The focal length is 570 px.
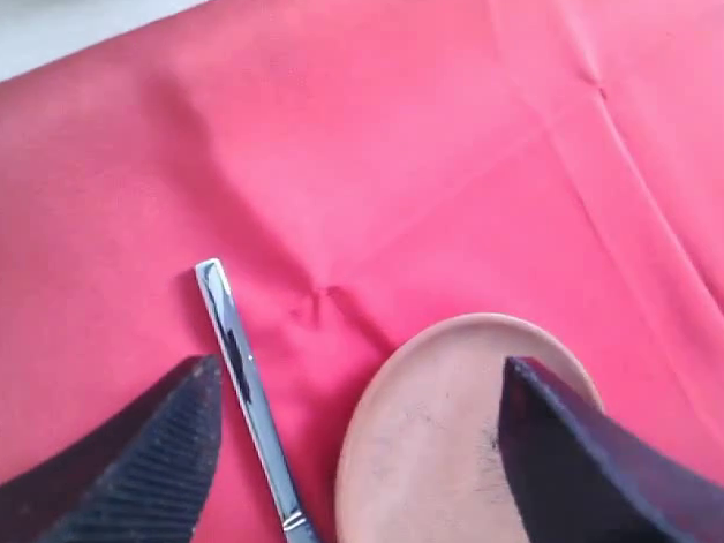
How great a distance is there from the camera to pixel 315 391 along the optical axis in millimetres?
249

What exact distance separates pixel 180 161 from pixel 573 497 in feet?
0.636

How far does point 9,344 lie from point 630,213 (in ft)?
1.035

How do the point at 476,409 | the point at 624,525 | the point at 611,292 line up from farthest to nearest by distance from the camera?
the point at 611,292 → the point at 476,409 → the point at 624,525

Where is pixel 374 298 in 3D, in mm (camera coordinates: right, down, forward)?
(6, 12, 262)

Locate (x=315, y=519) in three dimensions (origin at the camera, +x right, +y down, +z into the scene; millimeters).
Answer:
(-20, 104, 244)

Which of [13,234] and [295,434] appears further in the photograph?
[295,434]

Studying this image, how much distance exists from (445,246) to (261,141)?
0.336 feet

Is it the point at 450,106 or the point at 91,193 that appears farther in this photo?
the point at 450,106

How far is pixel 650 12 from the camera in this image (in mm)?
358

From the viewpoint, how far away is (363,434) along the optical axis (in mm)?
246

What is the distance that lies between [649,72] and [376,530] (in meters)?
0.309

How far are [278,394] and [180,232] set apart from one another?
0.079m

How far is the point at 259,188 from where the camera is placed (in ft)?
0.794

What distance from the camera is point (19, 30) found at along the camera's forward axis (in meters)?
0.216

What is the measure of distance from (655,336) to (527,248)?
101 millimetres

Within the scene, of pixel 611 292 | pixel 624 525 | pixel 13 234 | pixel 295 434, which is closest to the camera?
pixel 624 525

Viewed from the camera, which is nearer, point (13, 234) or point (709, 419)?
point (13, 234)

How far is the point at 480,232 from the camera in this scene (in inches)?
11.39

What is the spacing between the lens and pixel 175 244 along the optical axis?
9.04 inches

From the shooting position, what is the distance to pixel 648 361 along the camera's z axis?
330 mm

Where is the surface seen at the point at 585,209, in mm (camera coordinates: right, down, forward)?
(126, -35, 320)

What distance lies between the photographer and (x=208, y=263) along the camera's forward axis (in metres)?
0.231
